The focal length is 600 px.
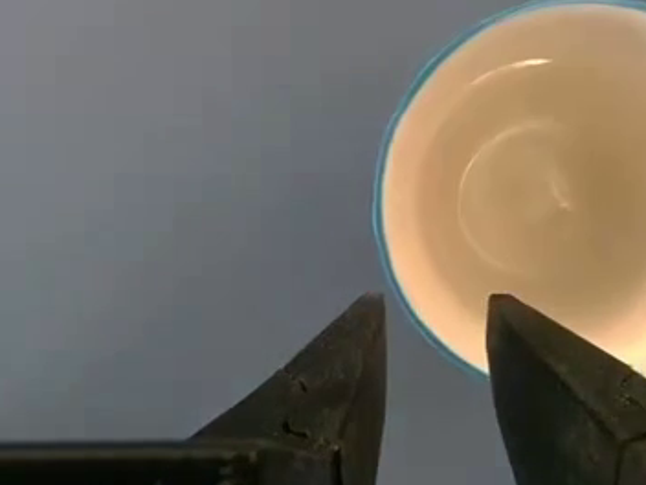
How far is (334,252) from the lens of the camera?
241 mm

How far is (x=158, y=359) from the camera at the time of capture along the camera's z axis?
0.866 feet

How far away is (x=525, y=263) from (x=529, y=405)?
140 mm

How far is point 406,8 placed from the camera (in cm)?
22.7

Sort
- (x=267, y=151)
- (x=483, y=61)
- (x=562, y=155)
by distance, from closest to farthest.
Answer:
(x=483, y=61) → (x=562, y=155) → (x=267, y=151)

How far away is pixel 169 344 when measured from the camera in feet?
0.860

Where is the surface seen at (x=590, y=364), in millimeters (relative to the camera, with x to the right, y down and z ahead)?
(34, 16, 74)

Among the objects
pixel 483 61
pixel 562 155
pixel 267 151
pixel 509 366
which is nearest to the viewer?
pixel 509 366

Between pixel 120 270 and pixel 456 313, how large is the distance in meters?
0.179

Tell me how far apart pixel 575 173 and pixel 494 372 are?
0.130m

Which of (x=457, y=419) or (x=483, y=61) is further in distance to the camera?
(x=457, y=419)

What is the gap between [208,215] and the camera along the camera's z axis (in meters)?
0.254

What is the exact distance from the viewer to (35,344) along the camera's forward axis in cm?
27.9

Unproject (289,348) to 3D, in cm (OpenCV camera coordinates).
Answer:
(-1.3, 4.3, 24.9)

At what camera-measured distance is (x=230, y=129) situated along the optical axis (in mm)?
249

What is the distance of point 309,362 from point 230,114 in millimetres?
186

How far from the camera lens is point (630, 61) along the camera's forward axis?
0.122m

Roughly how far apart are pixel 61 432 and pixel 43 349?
1.48 inches

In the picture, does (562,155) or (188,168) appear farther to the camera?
(188,168)

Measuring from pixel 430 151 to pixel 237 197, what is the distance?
0.132 meters

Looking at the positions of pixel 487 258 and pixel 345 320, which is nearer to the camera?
pixel 345 320

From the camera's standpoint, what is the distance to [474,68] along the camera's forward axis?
4.87 inches

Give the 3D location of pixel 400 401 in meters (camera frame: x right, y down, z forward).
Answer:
(0.031, 0.063, 0.237)
